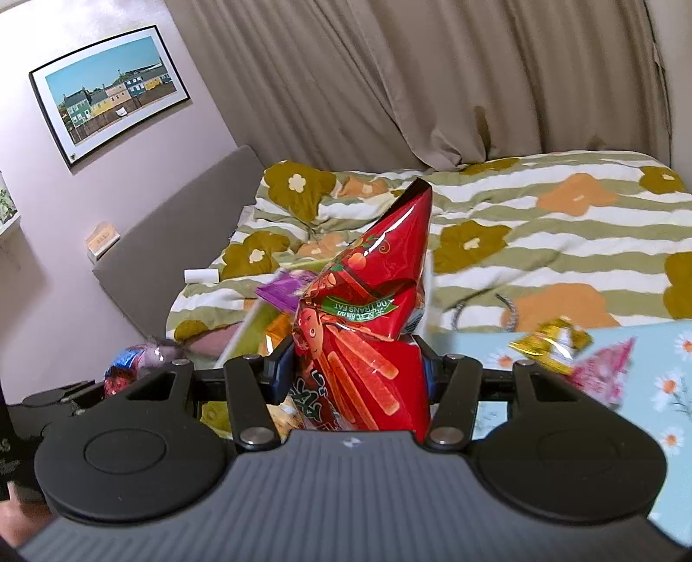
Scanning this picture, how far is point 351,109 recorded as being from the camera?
1.297 metres

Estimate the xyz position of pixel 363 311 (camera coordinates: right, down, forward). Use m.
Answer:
(0.005, 0.015, 0.120)

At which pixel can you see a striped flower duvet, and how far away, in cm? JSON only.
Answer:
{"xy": [541, 225], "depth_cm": 74.6}

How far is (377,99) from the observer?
1.209 metres

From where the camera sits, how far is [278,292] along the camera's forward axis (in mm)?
400

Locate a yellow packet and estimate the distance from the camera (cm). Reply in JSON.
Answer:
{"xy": [549, 342], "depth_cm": 29.9}

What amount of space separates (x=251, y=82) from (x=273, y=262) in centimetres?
95.4

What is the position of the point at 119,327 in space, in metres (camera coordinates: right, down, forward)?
(-0.933, 0.222, 1.046)

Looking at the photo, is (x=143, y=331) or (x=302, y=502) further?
(x=143, y=331)

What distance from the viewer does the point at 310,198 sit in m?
1.218

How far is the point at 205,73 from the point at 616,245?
6.204ft

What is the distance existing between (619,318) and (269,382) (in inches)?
26.59

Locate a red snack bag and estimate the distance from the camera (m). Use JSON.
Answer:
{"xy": [368, 320], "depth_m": 0.117}

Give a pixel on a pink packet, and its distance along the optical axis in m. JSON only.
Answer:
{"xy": [601, 372], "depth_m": 0.250}

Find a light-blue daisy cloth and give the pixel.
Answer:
(658, 355)

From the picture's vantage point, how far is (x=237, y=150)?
1.518 m

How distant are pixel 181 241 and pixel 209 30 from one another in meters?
1.092

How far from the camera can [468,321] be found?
663mm

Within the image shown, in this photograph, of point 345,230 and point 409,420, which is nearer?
point 409,420

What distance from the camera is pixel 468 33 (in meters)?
0.858

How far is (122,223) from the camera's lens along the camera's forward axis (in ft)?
3.531

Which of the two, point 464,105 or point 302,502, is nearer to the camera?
point 302,502
